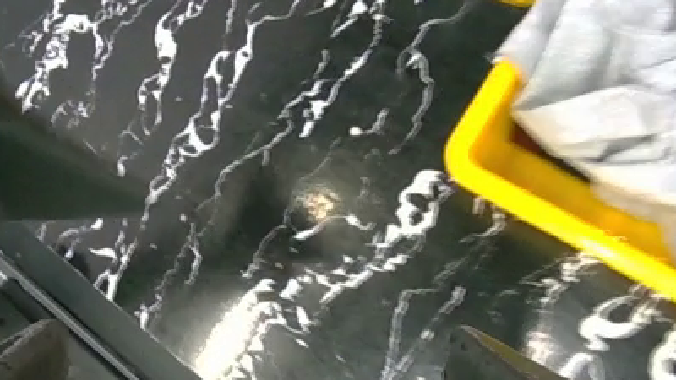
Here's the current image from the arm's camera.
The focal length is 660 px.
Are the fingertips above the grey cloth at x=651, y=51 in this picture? No.
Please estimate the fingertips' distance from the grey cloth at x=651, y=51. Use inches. 10.2 in.
